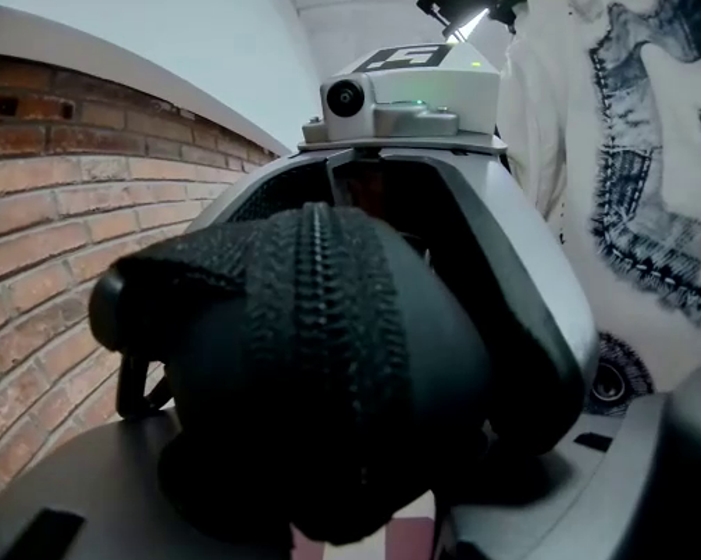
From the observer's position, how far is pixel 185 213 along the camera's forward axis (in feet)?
1.611

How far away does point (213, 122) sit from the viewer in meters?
0.567

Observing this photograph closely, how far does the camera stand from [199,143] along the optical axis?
0.518 metres

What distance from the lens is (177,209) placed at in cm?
45.9

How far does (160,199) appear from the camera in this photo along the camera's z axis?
399 millimetres

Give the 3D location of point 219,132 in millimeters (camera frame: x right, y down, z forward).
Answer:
(-482, -550, 609)

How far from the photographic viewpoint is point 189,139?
1.555 ft

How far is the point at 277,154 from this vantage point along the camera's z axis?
1.174m

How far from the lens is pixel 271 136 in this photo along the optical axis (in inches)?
31.67

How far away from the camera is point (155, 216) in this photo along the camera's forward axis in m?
0.386
